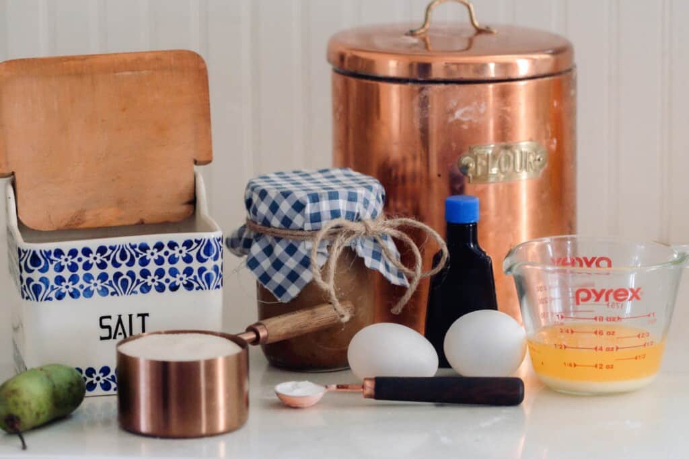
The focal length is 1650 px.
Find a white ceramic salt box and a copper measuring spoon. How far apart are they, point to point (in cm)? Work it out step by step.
White ceramic salt box: pixel (110, 288), depth ≈ 102.3 cm
Copper measuring spoon: pixel (415, 391), depth ≈ 101.6 cm
Offset in the image plane ≈ 20.0 cm
Depth offset = 102.3 - 101.6 = 0.7 cm
Distance = √(offset in the image plane² + depth offset²) = √(20.0² + 0.7²) = 20.0 cm
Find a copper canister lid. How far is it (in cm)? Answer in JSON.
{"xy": [450, 52], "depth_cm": 111.5}
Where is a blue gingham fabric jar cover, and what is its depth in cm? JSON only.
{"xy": [307, 216], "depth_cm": 104.7}
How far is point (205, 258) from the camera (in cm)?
103.5
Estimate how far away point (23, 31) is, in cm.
139.4
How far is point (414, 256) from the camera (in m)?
1.117
